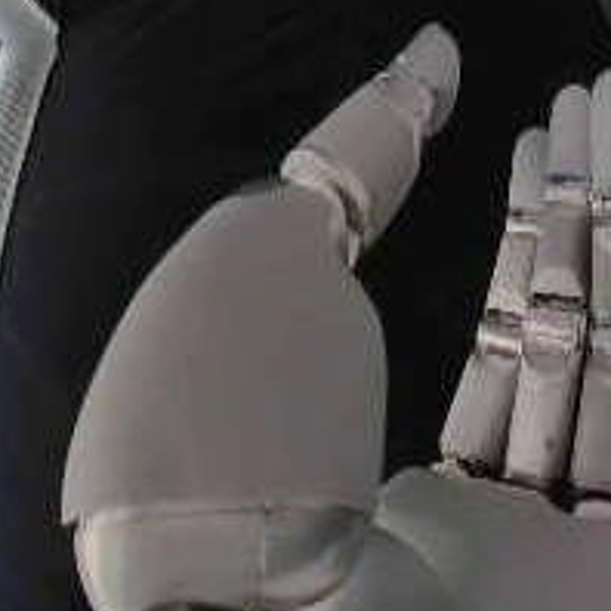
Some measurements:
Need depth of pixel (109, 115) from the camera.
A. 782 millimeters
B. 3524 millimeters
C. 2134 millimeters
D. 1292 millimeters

D

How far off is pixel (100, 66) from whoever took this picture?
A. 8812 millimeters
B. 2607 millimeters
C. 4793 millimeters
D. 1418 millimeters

D

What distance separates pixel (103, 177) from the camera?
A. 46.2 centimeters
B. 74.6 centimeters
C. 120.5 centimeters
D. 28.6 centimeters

C

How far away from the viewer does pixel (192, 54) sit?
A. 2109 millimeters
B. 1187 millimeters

B

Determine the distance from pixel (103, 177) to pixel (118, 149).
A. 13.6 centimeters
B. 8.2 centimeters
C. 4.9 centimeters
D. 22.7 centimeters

B

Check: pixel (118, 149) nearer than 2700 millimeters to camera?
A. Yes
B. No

A

